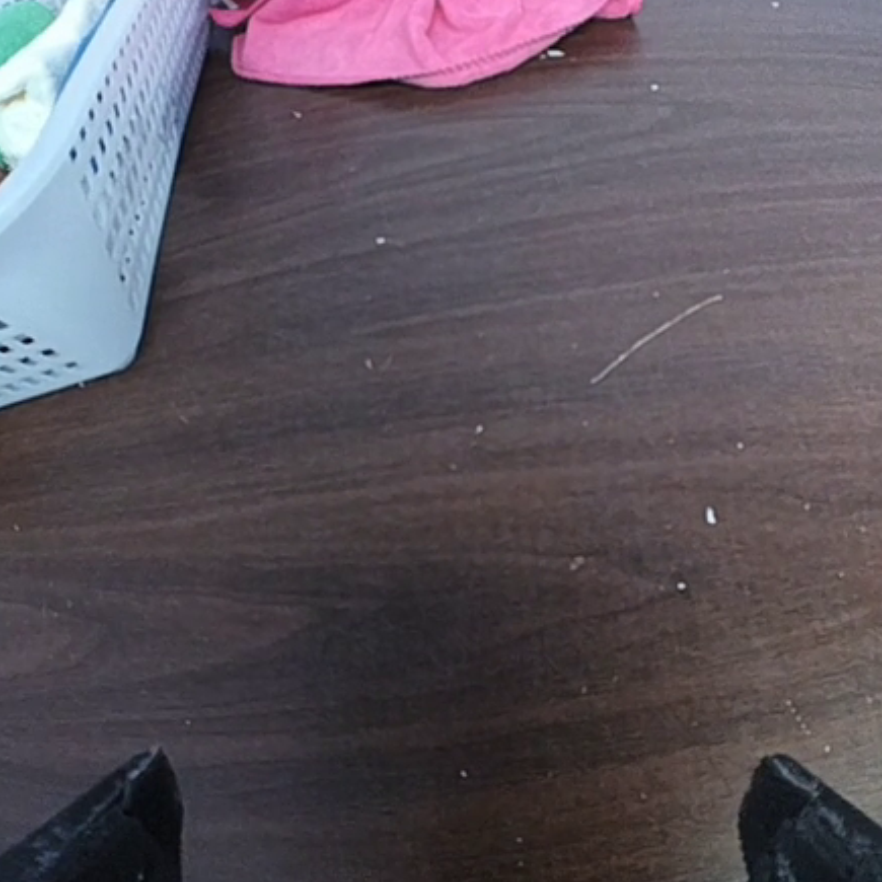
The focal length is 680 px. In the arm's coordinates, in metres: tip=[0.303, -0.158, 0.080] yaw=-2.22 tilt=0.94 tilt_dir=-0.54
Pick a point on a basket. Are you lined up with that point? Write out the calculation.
Basket: at (23, 305)
Where the gripper would land, going straight down: (502, 804)
Offset right in the image ≈ -0.135 m
Offset up in the image ≈ 0.126 m
Image right, in the arm's axes = (cos(yaw), sin(yaw)) = (cos(-2.22), sin(-2.22)) = (-0.605, -0.797)
Image up, in the arm's axes = (-sin(yaw), cos(yaw)) = (0.797, -0.605)
Move = offset right × image right + offset up × image up = -0.135 × (-0.605, -0.797) + 0.126 × (0.797, -0.605) = (0.182, 0.031) m
Target = tip + move = (0.303, -0.158) + (0.182, 0.031) = (0.485, -0.127) m
Distance to move = √(0.182² + 0.031²) = 0.185 m
Lined up (within 0.02 m)? 0.185 ≥ 0.02, so no
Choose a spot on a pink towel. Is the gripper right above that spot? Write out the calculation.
Pink towel: at (335, 15)
Where the gripper would land, going straight down: (502, 804)
Offset right in the image ≈ -0.077 m
Offset up in the image ≈ 0.371 m
Image right, in the arm's axes = (cos(yaw), sin(yaw)) = (cos(-2.22), sin(-2.22)) = (-0.605, -0.797)
Image up, in the arm's axes = (-sin(yaw), cos(yaw)) = (0.797, -0.605)
Move = offset right × image right + offset up × image up = -0.077 × (-0.605, -0.797) + 0.371 × (0.797, -0.605) = (0.342, -0.163) m
Target = tip + move = (0.303, -0.158) + (0.342, -0.163) = (0.645, -0.321) m
Distance to move = √(0.342² + (-0.163)²) = 0.379 m
Lined up (within 0.02 m)? 0.379 ≥ 0.02, so no
